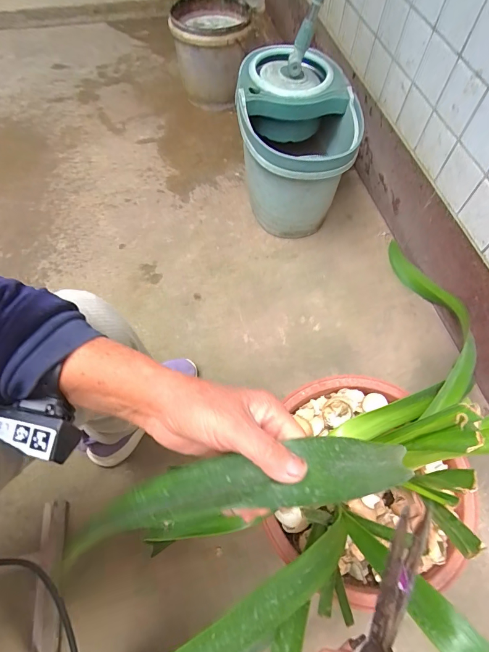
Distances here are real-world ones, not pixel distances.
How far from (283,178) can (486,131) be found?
393mm

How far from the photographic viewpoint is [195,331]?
86.9cm

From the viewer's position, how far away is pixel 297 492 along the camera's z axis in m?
0.236

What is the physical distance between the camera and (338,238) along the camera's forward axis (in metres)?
1.028

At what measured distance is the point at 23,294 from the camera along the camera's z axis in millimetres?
284

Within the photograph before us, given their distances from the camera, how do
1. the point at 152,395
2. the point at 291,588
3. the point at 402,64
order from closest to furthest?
the point at 152,395 < the point at 291,588 < the point at 402,64

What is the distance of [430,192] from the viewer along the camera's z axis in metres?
0.838

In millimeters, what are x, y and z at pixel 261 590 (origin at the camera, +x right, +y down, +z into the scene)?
(15, 233, 322)

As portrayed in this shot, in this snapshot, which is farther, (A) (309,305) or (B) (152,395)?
(A) (309,305)

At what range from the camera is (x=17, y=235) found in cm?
101.9

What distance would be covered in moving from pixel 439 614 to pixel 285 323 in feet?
2.020

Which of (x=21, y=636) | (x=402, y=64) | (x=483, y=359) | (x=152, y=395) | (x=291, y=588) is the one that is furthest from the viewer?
(x=402, y=64)

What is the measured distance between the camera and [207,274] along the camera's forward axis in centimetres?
94.0

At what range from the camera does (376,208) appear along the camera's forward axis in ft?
3.531

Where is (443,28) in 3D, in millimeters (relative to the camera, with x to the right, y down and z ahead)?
(398, -594, 732)

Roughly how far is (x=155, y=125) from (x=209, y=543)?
1.238 metres

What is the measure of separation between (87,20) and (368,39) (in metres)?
1.122

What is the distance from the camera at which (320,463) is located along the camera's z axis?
0.247 meters

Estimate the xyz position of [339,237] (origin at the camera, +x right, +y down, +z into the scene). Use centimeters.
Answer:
(26.9, -25.0, 103.1)

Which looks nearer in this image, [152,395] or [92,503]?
[152,395]

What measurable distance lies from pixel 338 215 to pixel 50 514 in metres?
1.001

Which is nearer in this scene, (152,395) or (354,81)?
(152,395)

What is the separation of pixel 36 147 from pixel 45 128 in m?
0.116
